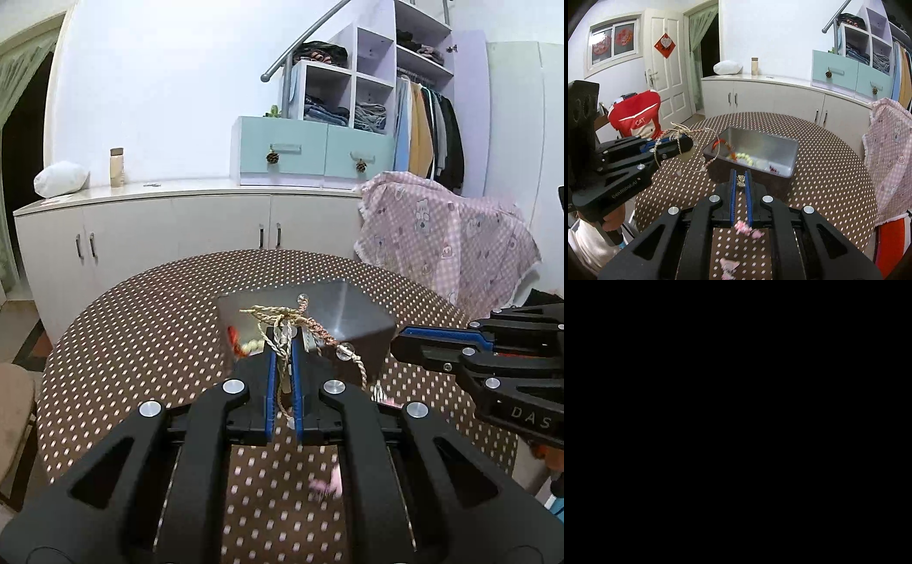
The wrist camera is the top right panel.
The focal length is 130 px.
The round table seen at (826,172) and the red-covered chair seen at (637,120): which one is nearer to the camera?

round table

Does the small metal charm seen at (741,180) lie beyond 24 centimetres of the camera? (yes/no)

No.

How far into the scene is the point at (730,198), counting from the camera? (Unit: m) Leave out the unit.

0.081

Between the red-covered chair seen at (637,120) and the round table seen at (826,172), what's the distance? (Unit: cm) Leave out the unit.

107.1

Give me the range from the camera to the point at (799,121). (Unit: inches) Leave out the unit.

17.2

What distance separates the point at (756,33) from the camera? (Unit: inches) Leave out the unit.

43.3

